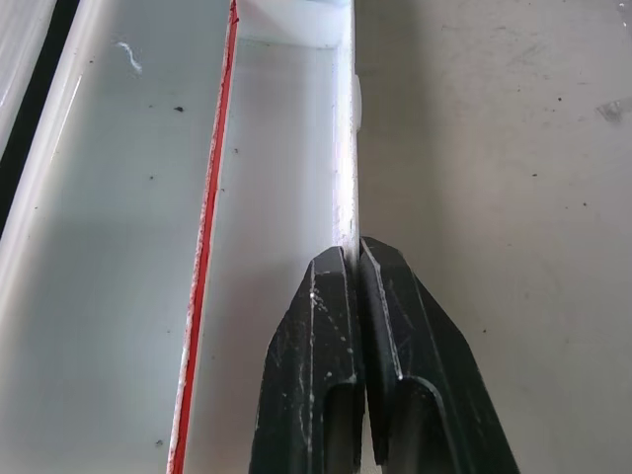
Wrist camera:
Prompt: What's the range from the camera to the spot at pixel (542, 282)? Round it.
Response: 11 centimeters

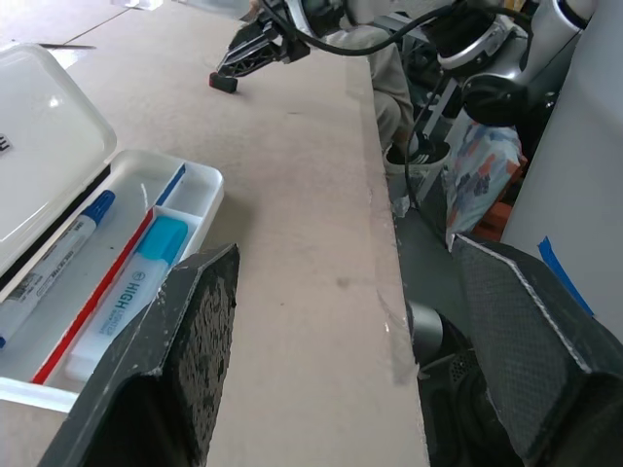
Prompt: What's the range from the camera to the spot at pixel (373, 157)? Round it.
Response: 41 centimeters

